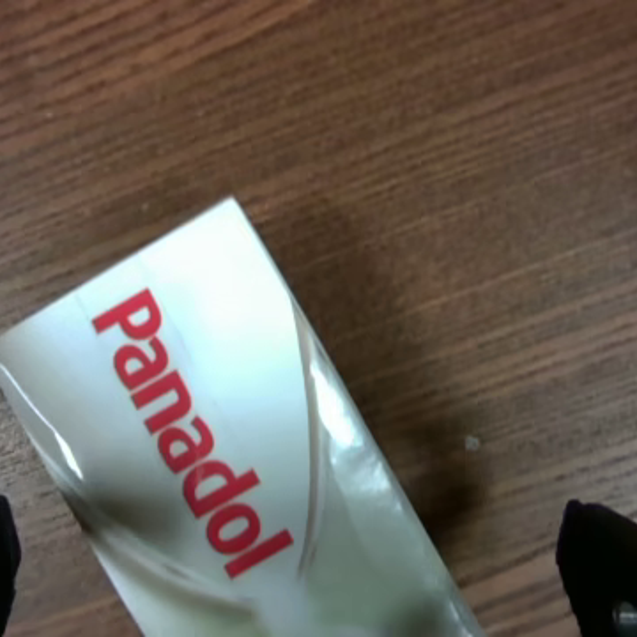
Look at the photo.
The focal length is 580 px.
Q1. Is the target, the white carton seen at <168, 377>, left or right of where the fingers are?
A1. left

